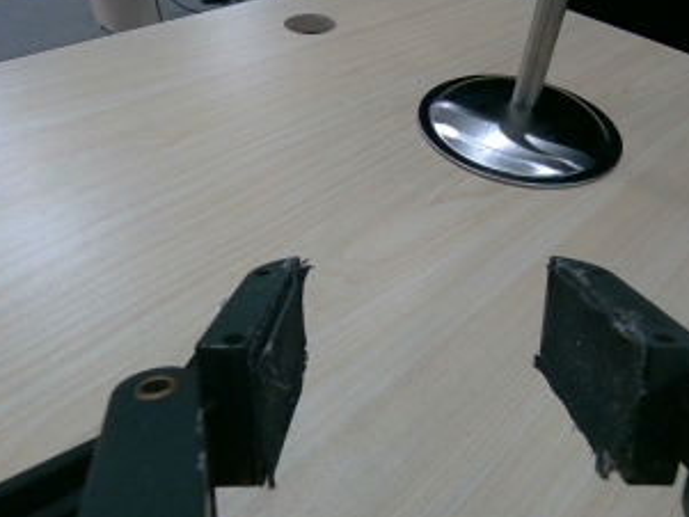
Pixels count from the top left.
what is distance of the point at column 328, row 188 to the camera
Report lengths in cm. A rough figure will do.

The point at column 328, row 188 sits about 31cm away.

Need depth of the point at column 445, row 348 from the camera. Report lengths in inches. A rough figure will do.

Around 9in.

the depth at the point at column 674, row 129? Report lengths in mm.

That's 367mm.

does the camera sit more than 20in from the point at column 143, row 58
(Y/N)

N.

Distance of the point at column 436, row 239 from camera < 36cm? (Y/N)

Y.

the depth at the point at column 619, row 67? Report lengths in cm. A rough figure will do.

Depth: 44cm.

